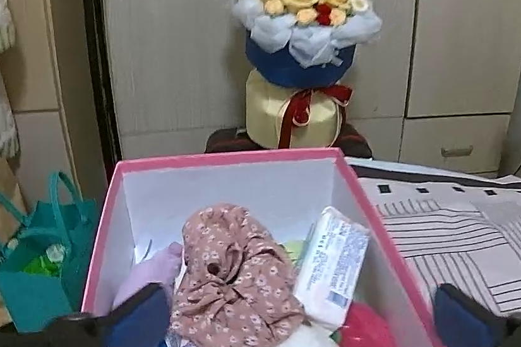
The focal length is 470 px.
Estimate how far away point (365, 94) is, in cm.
112.8
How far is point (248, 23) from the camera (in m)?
0.747
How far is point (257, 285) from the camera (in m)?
0.287
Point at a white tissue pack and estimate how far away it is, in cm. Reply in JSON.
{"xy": [330, 264], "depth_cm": 33.3}
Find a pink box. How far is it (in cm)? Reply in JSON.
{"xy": [285, 187], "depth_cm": 44.1}
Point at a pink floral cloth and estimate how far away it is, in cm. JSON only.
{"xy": [235, 304], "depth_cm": 29.1}
